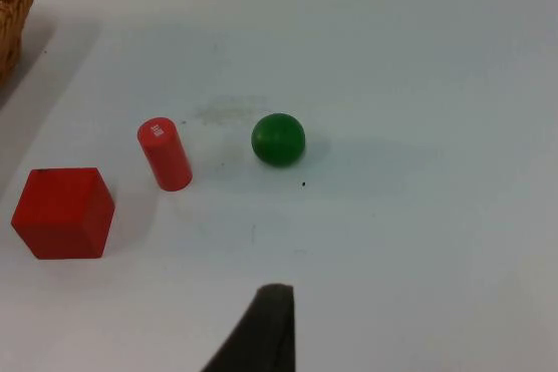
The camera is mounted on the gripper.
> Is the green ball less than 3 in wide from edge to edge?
Yes
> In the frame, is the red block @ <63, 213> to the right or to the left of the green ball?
Left
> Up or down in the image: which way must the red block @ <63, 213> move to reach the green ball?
Up
